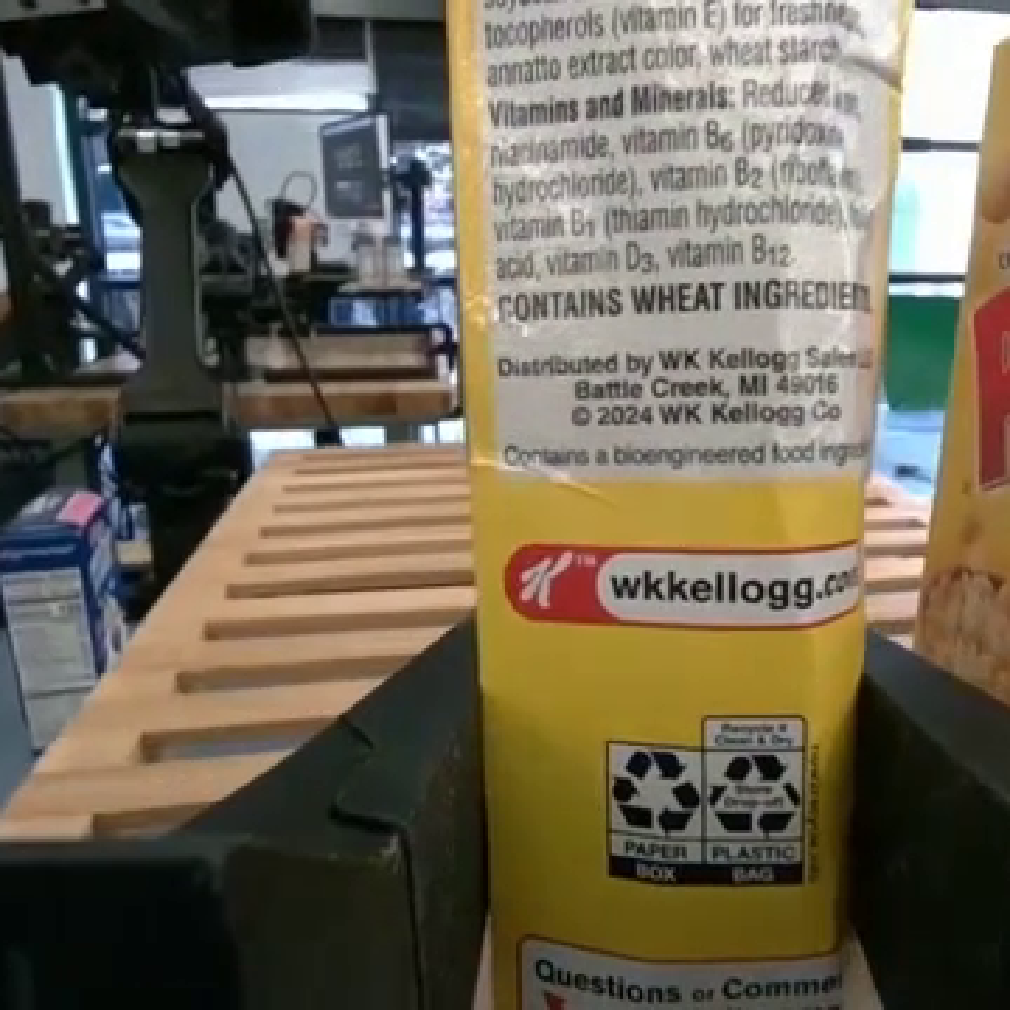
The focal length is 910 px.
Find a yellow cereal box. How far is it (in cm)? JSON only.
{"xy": [680, 136], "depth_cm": 6.6}
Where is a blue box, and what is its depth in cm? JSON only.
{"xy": [54, 542], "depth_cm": 44.9}
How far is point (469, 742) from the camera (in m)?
0.075
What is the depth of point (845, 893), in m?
0.081
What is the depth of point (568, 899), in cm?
8.0
